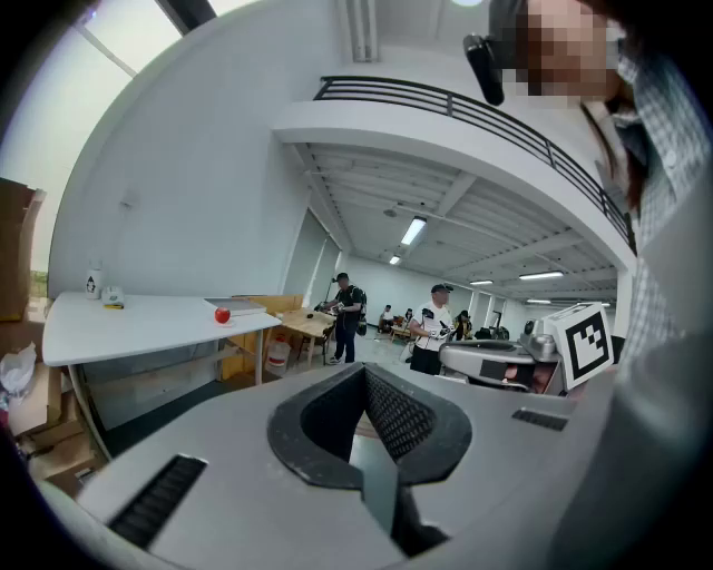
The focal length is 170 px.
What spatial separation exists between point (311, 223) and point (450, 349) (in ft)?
11.283

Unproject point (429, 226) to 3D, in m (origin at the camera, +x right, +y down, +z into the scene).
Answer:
(1.336, -1.089, 2.987)

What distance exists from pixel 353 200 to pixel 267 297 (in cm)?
220.1

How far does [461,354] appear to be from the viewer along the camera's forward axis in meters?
0.161

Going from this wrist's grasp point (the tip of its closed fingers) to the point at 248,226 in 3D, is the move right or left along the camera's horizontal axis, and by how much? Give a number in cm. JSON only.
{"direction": "left", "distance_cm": 109.1}

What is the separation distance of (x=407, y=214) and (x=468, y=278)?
3194 mm

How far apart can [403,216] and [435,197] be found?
86.2cm

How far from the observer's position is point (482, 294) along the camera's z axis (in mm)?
4438

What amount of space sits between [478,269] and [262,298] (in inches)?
208.31

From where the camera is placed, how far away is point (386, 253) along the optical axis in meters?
4.611

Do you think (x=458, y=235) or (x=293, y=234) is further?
(x=458, y=235)

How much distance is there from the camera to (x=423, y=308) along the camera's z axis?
1.913 metres

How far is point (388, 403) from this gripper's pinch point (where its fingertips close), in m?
0.038

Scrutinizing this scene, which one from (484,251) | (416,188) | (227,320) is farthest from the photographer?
(484,251)

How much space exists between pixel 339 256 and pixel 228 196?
3.812 m

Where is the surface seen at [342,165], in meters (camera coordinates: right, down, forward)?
(-0.229, -1.598, 1.990)

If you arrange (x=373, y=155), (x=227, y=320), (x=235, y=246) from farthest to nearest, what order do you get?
(x=373, y=155), (x=235, y=246), (x=227, y=320)

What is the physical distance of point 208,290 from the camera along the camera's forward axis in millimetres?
1134

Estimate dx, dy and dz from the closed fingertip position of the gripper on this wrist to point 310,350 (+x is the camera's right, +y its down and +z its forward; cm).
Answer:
(-62.2, 78.2, 185.8)

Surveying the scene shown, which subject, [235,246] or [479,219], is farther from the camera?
[479,219]

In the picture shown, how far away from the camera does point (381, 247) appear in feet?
14.978

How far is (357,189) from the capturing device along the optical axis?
2509 mm

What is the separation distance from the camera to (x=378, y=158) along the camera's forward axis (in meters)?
1.695

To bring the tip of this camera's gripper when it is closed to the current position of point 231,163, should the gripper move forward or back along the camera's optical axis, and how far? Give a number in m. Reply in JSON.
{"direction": "forward", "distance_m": 0.855}

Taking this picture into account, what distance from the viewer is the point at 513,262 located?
3071mm

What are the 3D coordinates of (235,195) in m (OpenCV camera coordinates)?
(-1.056, -0.753, 1.145)

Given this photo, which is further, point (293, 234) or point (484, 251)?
point (484, 251)
